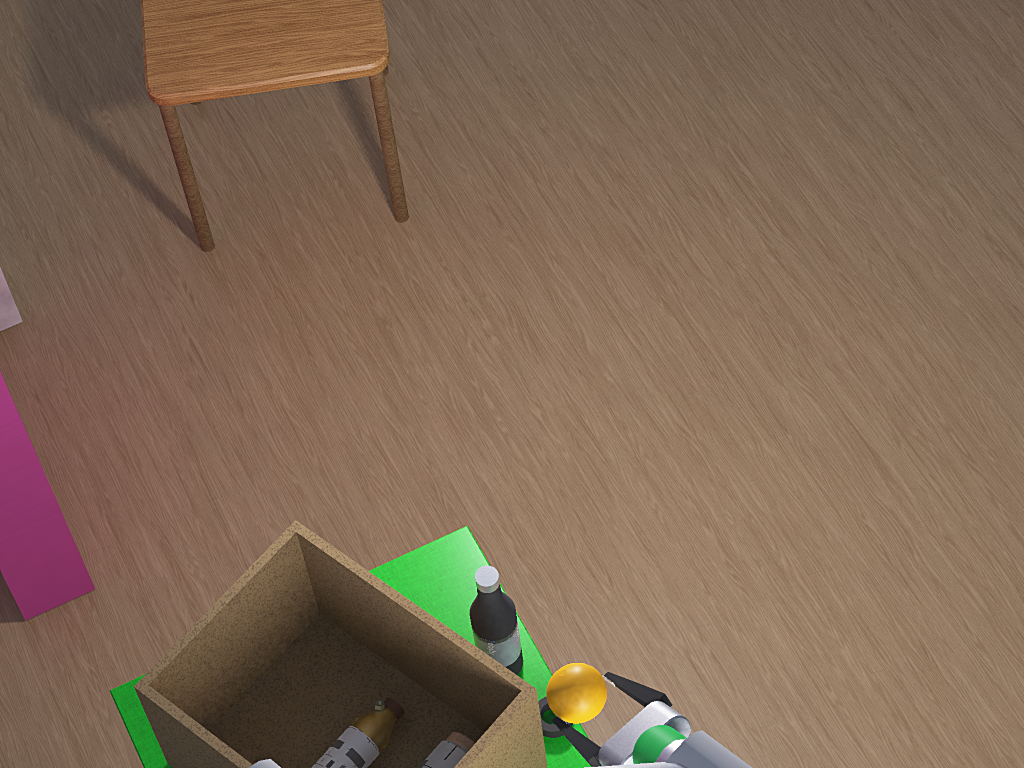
[INFO] pixel (266, 637) distance from viewpoint: 3.20 m.
[INFO] greater camera distance (the bottle at pixel (495, 621), pixel (785, 126)): Pixel (785, 126).
[INFO] Euclidean distance the bottle at pixel (495, 621) to pixel (621, 369): 1.43 m.
